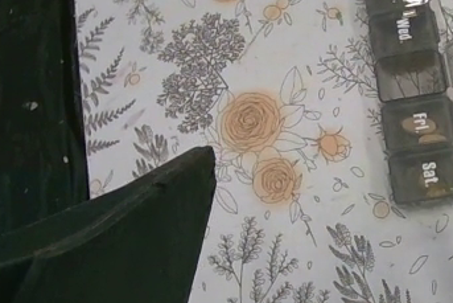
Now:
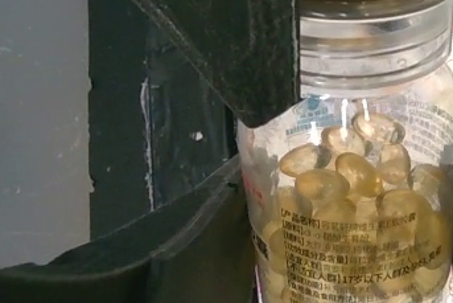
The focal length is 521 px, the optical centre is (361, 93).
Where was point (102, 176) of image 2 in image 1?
out of view
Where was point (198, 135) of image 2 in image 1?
[33, 105]
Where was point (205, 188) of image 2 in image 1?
on the gripper
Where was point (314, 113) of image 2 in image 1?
out of view
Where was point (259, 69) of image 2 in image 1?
moved
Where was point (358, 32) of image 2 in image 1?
out of view
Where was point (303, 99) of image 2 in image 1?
out of view
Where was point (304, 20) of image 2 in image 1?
out of view
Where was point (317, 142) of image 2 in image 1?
out of view
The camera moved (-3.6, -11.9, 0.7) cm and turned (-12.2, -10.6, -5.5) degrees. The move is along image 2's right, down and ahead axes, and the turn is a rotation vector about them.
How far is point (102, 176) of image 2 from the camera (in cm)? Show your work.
Same point in image 1: out of view, so can't triangulate
Depth ≈ 38.5 cm
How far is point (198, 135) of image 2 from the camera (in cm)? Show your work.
Same point in image 1: (33, 105)
Lens distortion: small
With the camera's turn undone = (33, 105) rotated by (12.2, 10.6, 5.5) degrees = (155, -28)
Shift in y = -28 − 135 = -163 px
Pixels from centre = -28 − 93 = -121 px
Depth = (focal length × move down − pixels from centre × move ahead) / shift = (521 × (-11.9) − (-121) × 0.7) / (-163) = (-6199.9 − (-84.7)) / (-163) = -6115.2 / (-163) = 37.5 cm
